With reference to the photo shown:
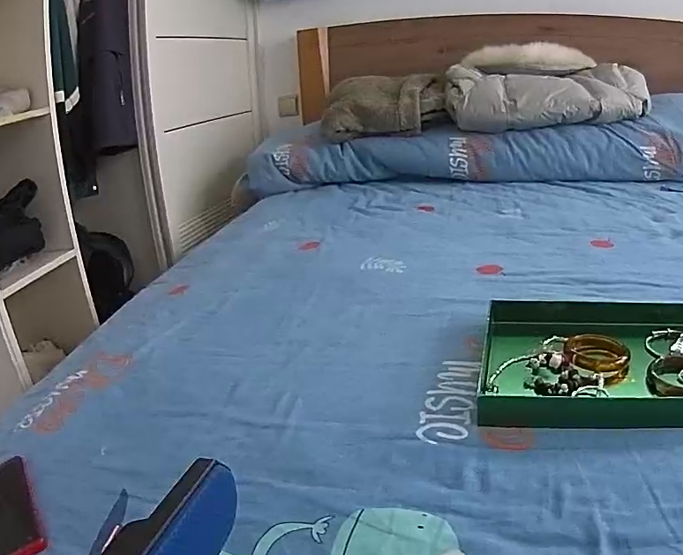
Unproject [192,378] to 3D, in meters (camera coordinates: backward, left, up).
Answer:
(-0.661, 0.191, -0.123)

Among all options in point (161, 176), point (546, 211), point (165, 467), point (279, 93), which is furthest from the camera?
point (279, 93)

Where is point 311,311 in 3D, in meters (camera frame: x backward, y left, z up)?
(-0.796, 0.044, -0.048)

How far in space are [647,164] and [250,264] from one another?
1.094 meters

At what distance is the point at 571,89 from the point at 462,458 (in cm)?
127.5

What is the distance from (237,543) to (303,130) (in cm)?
147.4

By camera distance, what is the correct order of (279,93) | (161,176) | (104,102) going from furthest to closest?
(279,93) → (161,176) → (104,102)

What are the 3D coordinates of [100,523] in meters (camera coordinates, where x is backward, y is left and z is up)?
(-0.444, 0.242, -0.222)

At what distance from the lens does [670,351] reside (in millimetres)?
538

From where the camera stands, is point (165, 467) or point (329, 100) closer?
point (165, 467)

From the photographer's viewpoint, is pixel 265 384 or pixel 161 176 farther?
pixel 161 176

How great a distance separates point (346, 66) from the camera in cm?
196.3

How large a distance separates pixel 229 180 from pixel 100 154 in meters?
0.607

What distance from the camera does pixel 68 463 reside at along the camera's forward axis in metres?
0.537

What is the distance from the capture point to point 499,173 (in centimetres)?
142.8

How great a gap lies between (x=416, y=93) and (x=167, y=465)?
4.277 ft

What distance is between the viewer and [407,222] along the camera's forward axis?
3.807ft

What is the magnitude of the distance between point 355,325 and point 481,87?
0.996 m

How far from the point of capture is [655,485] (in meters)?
0.366

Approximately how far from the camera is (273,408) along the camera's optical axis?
1.877ft

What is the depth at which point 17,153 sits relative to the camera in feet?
4.164

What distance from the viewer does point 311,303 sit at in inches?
32.27

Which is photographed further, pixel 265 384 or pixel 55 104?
pixel 55 104
